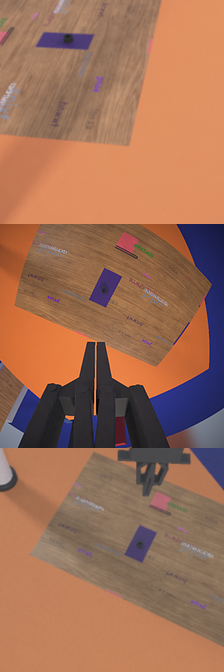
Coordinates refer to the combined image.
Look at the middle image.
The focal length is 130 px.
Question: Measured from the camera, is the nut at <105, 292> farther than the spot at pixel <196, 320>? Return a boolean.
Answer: false

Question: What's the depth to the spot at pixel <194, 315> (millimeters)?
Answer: approximately 423 mm

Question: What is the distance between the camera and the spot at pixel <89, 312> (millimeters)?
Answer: approximately 400 mm

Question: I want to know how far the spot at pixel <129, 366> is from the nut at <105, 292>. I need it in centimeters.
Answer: approximately 30.3 cm

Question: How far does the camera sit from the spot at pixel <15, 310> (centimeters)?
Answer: approximately 37.0 cm

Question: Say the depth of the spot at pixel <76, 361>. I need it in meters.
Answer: approximately 0.486 m

